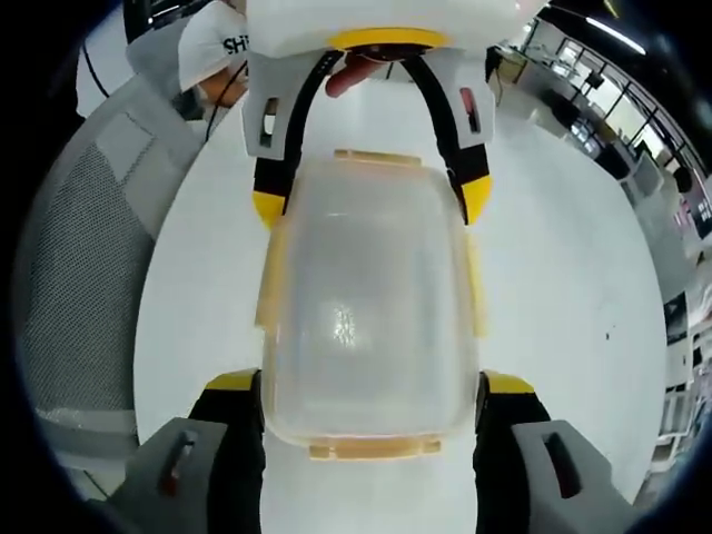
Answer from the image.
depth to point (537, 264): 9 in
depth order point (342, 160) vs point (504, 225) - farther: Point (504, 225)
point (313, 111) depth: 11 in
